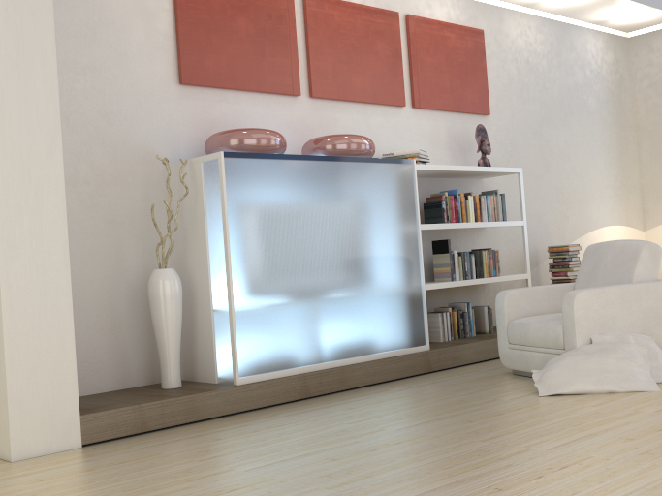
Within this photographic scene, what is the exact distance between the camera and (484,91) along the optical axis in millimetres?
7822

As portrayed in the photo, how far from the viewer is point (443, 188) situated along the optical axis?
743 centimetres

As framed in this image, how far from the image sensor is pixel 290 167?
5497 mm

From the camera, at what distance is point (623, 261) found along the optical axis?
5534mm

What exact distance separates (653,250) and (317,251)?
2183mm

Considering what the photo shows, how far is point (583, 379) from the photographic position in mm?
4801

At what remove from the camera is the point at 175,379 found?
5.24 m

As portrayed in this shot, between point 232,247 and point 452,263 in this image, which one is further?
point 452,263

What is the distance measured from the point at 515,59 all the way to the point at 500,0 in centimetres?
58

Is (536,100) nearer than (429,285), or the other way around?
(429,285)

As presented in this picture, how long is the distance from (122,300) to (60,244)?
1033 mm

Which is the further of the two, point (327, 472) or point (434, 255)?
point (434, 255)

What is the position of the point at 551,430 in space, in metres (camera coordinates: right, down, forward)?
(1.02, 0.84, 3.91)

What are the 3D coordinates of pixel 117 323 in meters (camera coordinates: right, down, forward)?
(-1.31, 0.46, 5.42)

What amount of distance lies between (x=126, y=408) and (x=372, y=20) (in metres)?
3.82

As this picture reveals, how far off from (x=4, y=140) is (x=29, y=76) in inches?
14.4

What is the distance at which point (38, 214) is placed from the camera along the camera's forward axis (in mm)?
4413

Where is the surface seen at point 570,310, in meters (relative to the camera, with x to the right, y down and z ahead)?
(1.44, 0.38, 5.08)

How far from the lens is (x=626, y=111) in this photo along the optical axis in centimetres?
951

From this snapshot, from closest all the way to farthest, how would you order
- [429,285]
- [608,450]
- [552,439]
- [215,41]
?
[608,450] < [552,439] < [215,41] < [429,285]

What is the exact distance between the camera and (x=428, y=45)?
737 cm

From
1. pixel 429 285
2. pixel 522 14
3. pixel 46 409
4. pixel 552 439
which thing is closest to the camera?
pixel 552 439

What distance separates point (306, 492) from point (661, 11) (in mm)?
7434
